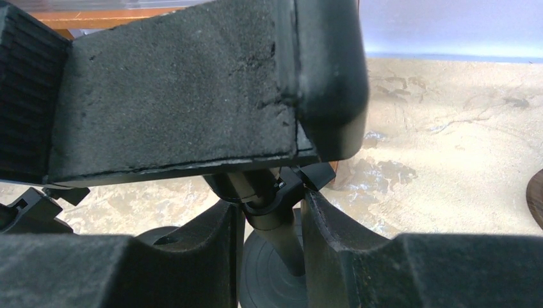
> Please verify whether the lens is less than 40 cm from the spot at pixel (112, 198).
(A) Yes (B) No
(A)
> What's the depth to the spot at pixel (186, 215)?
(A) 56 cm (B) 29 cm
(B)
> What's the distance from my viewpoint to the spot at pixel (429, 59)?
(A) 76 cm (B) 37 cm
(B)
